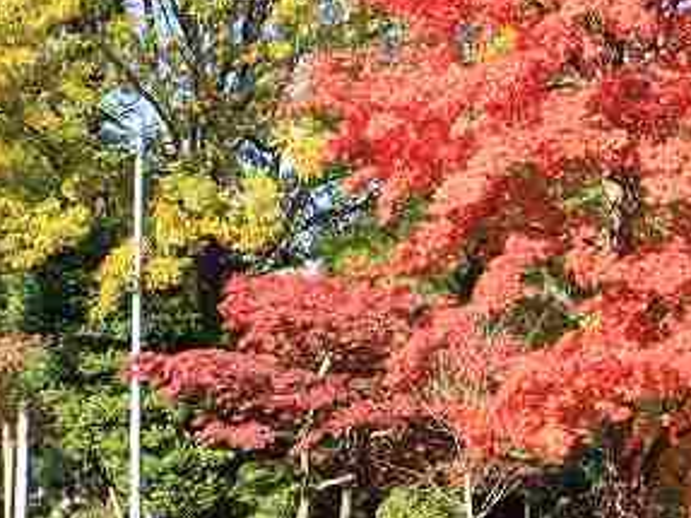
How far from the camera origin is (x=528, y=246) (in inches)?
642

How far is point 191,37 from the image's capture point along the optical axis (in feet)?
83.3

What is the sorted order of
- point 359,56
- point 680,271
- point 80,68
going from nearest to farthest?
point 680,271 → point 359,56 → point 80,68

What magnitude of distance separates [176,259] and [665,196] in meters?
11.6

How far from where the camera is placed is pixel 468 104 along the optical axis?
54.1 ft

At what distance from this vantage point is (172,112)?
25470 mm

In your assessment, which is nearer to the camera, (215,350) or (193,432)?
(215,350)

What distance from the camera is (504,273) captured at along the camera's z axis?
53.4 ft

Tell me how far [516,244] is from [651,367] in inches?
83.7

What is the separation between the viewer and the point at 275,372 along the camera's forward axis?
2254 centimetres

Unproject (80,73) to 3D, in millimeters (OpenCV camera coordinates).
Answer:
(-3711, -2629, 25397)

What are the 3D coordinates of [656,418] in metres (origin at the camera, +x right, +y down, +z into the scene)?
(3.08, 1.59, 17.47)

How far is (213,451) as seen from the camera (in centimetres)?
2777

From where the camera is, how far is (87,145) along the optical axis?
85.8 ft

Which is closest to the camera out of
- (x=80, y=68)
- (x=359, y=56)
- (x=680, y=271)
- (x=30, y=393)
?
(x=680, y=271)

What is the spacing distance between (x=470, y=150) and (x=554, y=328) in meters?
4.71

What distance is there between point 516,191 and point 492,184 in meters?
0.86

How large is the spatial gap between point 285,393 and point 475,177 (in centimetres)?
764

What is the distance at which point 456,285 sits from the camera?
952 inches

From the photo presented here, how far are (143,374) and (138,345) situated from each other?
586mm

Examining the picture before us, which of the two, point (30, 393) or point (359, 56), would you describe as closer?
point (359, 56)

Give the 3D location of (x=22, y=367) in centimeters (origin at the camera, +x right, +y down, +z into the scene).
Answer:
(-554, 184, 3175)
